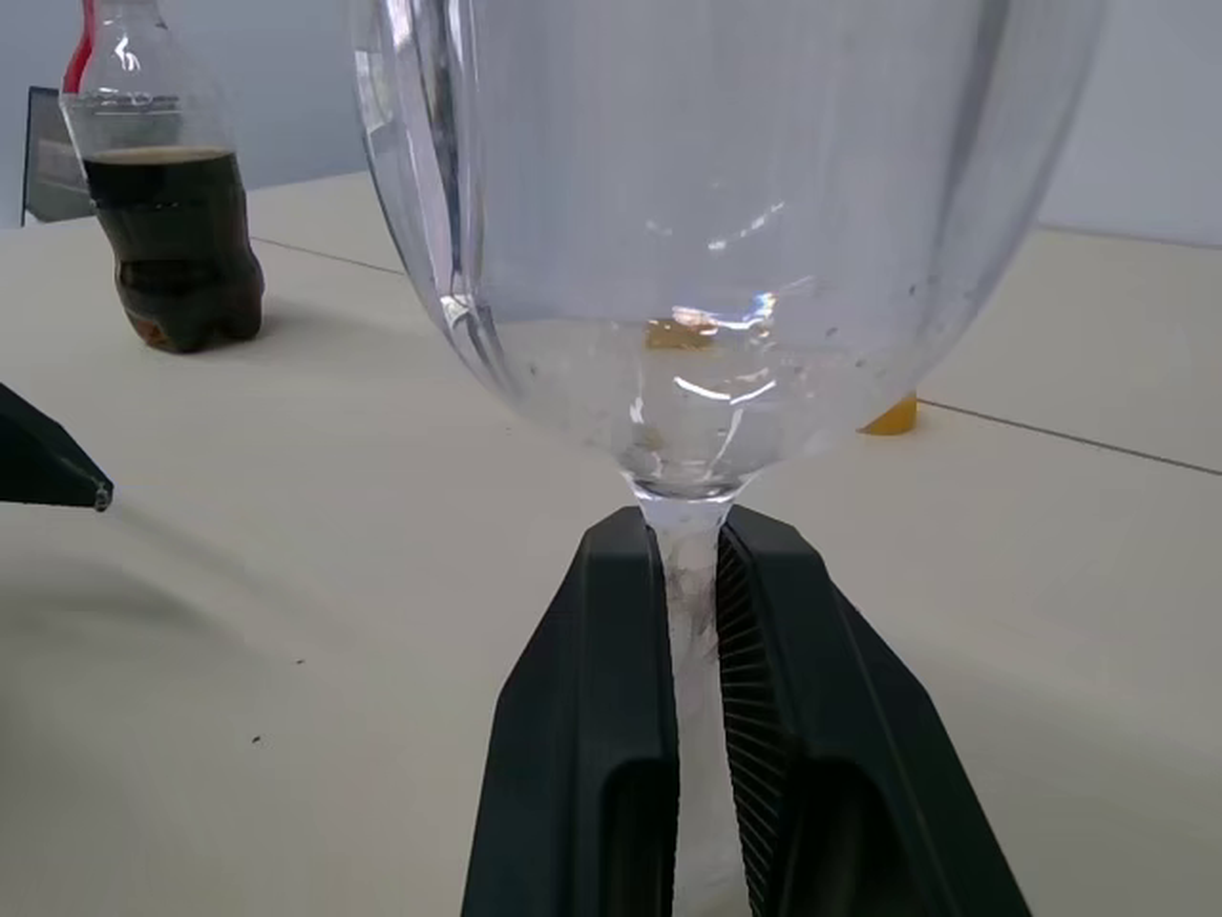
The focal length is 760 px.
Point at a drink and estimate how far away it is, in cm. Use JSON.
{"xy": [172, 201], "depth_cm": 31.9}
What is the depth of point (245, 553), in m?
0.216
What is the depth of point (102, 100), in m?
0.309
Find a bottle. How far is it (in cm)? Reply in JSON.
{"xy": [142, 109], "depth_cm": 31.3}
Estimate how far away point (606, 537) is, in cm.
8.7
